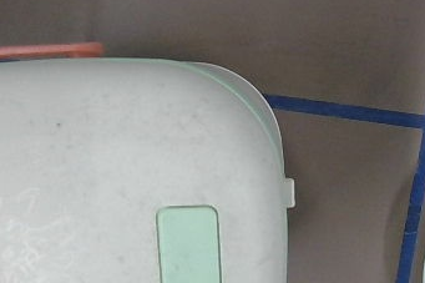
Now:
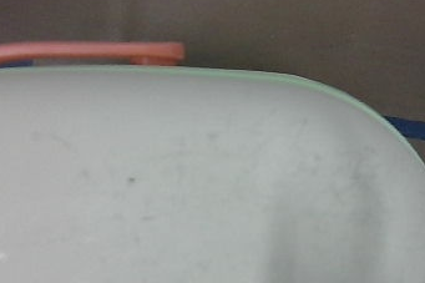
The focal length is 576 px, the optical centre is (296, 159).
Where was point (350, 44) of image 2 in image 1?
[261, 42]
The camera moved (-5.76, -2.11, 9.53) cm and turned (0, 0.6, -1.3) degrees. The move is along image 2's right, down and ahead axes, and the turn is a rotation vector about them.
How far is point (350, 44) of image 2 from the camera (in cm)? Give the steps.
Same point in image 1: (261, 42)
Lens distortion: small
Corrected for the turn = (261, 42) rotated by (0, -0.6, 1.3) degrees = (258, 41)
Disparity in x = 258 − 350 = -92 px
Pixels from centre = 258 − 296 = -38 px
Depth = (focal length × move right − pixels from centre × move ahead) ÷ disparity = (576 × (-5.76) − (-38) × 9.53) ÷ (-92) = (-3317.76 − (-362.14)) ÷ (-92) = -2955.62 ÷ (-92) = 32.1 cm
